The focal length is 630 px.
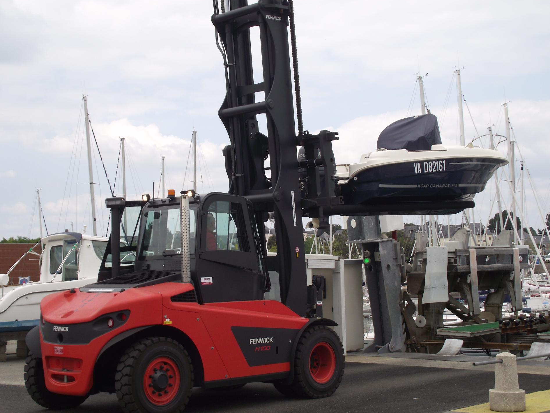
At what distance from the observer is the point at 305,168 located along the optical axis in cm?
916

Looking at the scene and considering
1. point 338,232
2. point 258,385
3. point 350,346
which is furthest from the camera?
point 338,232

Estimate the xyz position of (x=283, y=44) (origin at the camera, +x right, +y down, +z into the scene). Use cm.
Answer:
(11, -226, 885)

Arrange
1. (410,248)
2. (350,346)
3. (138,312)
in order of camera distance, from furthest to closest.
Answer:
(410,248) → (350,346) → (138,312)

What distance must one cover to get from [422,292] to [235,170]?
576 cm

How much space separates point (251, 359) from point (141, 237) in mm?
2007

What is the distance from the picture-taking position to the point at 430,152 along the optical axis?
10727 millimetres

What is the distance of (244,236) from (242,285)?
23.1 inches

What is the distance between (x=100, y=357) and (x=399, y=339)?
742 cm

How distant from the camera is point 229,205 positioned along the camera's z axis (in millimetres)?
7461

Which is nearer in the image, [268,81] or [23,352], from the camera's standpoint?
[268,81]

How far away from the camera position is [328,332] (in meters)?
8.07

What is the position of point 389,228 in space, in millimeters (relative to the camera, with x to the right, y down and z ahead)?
(2271, 434, 12627)

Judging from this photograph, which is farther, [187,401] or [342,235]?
[342,235]

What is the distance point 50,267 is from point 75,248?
1025mm

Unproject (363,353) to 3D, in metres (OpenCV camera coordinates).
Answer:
(1.77, 2.93, 12.68)

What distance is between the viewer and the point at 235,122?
353 inches

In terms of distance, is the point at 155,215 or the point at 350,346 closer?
the point at 155,215

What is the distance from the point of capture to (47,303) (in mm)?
7156

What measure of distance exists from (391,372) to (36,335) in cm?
529

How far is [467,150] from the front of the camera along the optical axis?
10.9 metres

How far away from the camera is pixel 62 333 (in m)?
6.51

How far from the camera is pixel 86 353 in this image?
20.5ft
